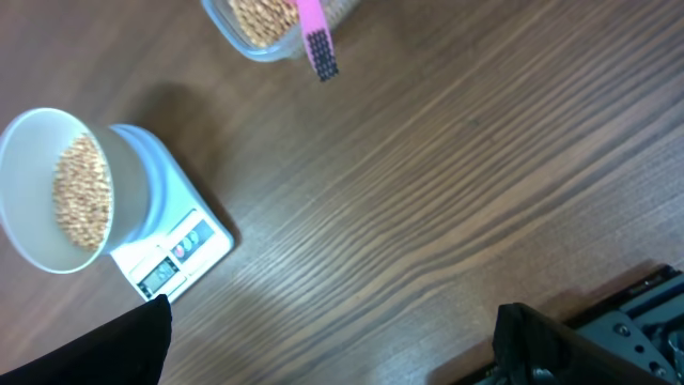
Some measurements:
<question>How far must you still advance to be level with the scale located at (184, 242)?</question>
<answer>26.9 centimeters</answer>
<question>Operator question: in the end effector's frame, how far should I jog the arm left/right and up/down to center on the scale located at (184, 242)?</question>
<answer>18.1 centimeters left, then 14.9 centimeters down</answer>
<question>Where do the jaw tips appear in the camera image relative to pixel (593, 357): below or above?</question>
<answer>above</answer>
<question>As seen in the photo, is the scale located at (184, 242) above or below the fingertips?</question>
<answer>above</answer>
